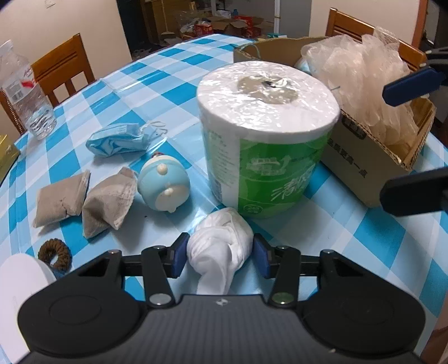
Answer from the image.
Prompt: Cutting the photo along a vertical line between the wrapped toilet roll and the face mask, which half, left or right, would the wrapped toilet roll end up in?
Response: right

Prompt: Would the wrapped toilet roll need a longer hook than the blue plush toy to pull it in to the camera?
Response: no

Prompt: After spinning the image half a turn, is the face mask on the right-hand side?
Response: yes

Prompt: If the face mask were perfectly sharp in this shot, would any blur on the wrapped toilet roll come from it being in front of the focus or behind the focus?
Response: in front of the focus

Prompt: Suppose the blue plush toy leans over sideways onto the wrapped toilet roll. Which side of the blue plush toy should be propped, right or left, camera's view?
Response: right

